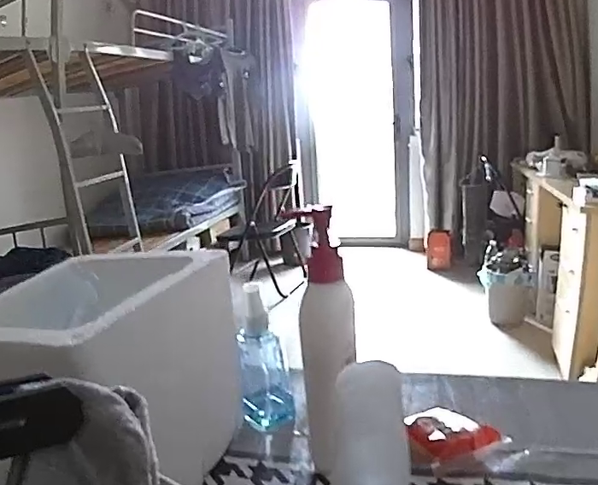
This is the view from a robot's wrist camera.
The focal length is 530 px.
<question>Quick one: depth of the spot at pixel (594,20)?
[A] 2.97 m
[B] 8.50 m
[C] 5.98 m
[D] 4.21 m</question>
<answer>[A]</answer>
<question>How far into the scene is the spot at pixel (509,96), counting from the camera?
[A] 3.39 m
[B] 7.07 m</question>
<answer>[A]</answer>
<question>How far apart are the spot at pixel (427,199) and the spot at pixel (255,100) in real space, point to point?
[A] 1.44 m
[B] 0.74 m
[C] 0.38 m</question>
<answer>[A]</answer>
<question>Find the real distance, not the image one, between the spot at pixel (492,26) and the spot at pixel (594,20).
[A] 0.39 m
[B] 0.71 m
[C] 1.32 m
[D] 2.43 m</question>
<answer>[B]</answer>
